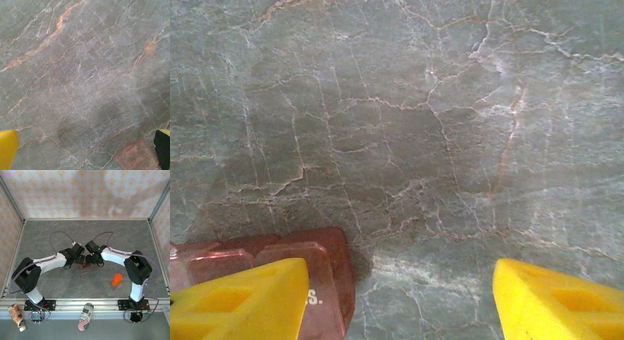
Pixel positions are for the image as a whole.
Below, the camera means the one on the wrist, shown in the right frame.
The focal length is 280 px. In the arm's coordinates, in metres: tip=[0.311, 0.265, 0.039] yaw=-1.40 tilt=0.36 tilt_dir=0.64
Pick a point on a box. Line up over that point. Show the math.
Box: at (322, 273)
Where the gripper would land: (409, 245)
Offset right in the image: about -0.027 m
Offset up in the image: about -0.002 m
Image right, in the arm's axes = (cos(yaw), sin(yaw)) = (cos(-1.40), sin(-1.40)) = (0.170, -0.985)
Image up, in the arm's axes = (-sin(yaw), cos(yaw)) = (0.985, 0.170)
Move = offset right * image right + offset up * image up = -0.027 * (0.170, -0.985) + (-0.002) * (0.985, 0.170) = (-0.007, 0.026) m
Target = tip + move = (0.311, 0.265) + (-0.007, 0.026) = (0.304, 0.291) m
Length of the move = sqrt((-0.007)^2 + 0.026^2) = 0.027 m
Lined up already (within 0.02 m)? 0.027 >= 0.02, so no
